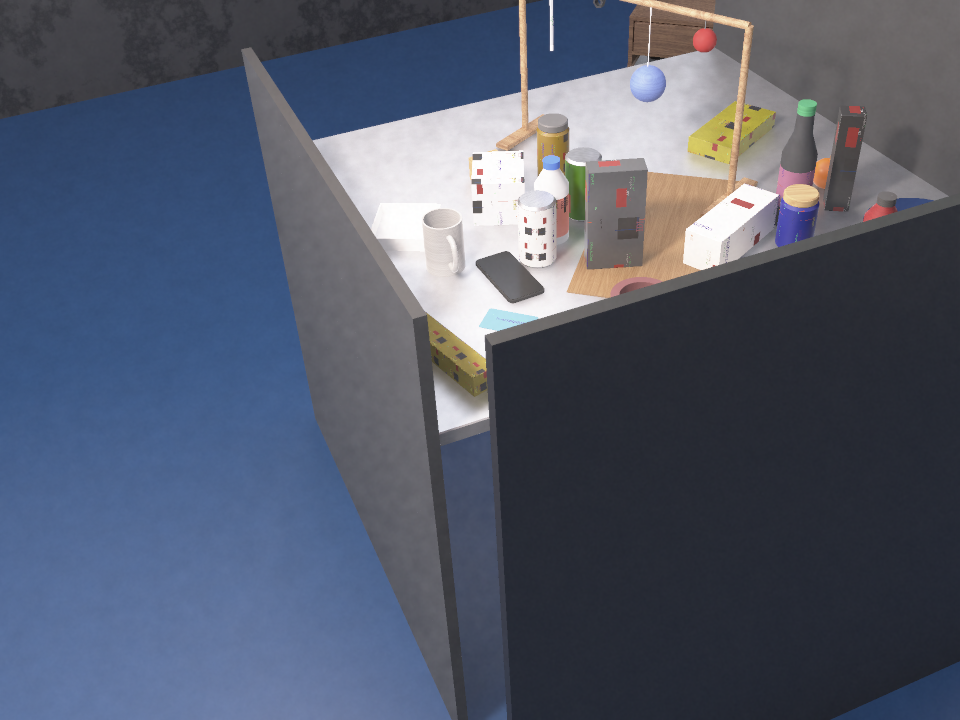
how far is the bottle near <799, 152> from the ball near <648, 83> in real life
(Unit: metres) Answer in JSON.
Answer: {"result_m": 0.31}
how far is the card near <504, 319> from the tray near <401, 225> in real life
(Unit: metres) Answer in JSON.
Answer: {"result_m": 0.35}
how far is the point at <148, 298> from the point at <729, 220> in real life
(Unit: metres) Answer in JSON.
Answer: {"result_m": 1.99}
how far is the point at <678, 42> from the point at <651, 185> in real life
(Unit: metres) Answer in JSON.
Answer: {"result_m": 1.39}
how far is the point at <547, 150> from the point at <522, 291> in real life
(Unit: metres) Answer in JSON.
Answer: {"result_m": 0.35}
What distance separates the tray near <401, 225> from the camera in metres? Answer in JSON.
Answer: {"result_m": 1.96}
